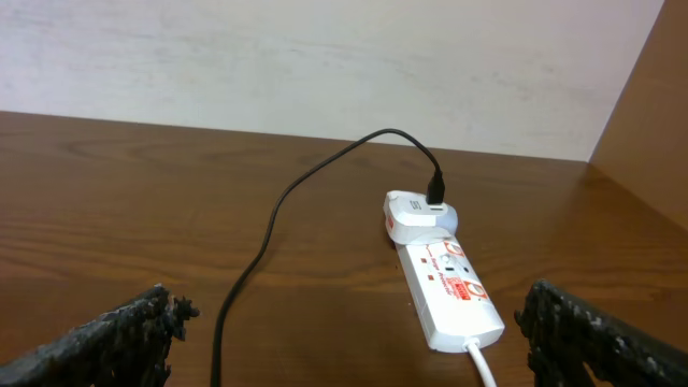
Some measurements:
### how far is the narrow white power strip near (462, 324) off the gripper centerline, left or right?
Right by 0.096 m.

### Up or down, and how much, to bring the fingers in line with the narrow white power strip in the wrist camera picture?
Down by 0.139 m.

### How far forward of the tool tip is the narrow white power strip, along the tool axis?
Approximately 0.137 m.

